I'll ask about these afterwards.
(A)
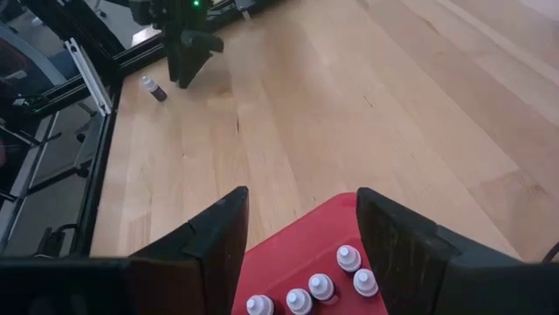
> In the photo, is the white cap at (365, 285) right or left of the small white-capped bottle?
Right.
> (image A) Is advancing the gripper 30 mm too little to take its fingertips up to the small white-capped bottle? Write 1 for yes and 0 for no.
1
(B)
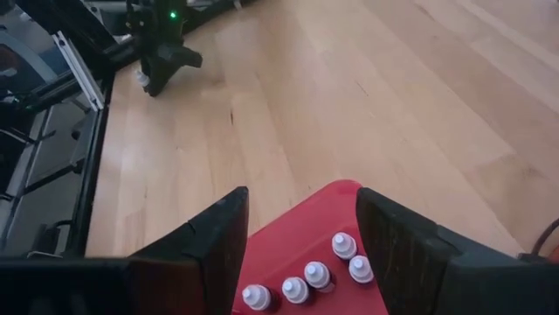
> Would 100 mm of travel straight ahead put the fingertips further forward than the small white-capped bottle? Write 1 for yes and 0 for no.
1
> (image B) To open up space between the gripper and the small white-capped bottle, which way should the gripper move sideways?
Left.
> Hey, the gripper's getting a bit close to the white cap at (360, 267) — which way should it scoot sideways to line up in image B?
Right.
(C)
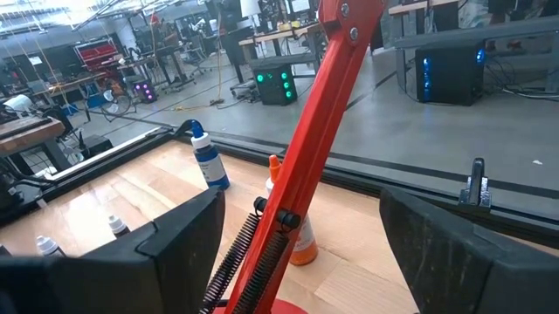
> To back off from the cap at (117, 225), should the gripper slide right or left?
Right.
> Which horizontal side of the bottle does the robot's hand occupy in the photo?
Right.
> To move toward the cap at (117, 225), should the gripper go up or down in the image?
Down.
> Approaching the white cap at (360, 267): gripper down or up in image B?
Down.
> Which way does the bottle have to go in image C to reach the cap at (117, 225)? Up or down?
Down.
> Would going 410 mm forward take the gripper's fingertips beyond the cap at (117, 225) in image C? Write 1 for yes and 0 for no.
1
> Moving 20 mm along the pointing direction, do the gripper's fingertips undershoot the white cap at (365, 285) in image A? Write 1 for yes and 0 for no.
1
